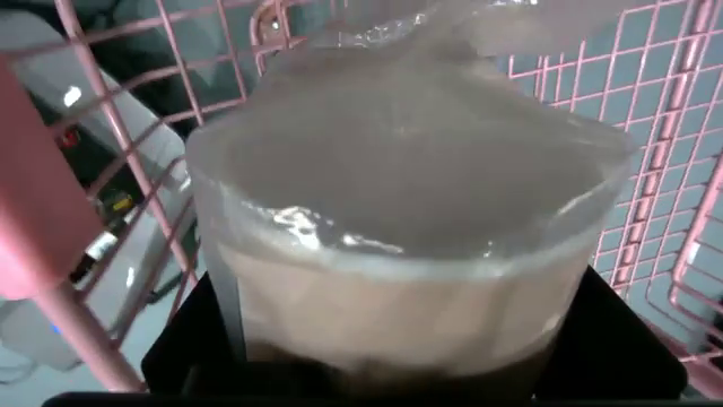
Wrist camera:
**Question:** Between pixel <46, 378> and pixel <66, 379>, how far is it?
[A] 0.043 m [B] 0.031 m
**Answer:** A

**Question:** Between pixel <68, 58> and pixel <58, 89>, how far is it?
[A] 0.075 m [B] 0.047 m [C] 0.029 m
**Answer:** B

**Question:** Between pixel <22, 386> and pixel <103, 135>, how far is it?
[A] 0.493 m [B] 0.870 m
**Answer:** B

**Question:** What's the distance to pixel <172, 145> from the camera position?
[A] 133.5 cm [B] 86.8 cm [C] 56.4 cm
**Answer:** C

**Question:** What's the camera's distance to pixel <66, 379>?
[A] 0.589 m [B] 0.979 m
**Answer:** B

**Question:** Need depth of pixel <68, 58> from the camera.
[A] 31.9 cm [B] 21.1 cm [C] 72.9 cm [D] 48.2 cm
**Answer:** D

